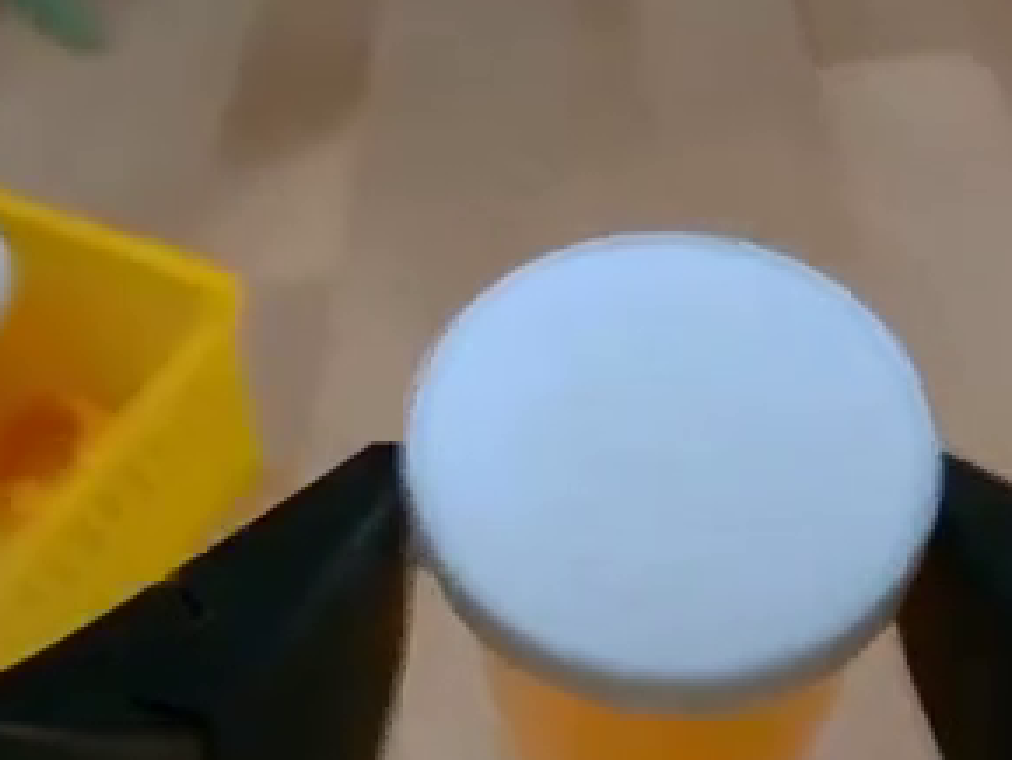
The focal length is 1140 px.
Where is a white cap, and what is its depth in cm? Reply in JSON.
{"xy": [674, 457], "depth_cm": 9.2}
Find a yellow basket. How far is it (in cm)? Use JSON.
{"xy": [50, 572], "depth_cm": 20.9}
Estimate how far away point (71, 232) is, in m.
0.253
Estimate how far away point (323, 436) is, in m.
0.276
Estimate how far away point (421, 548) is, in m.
0.095
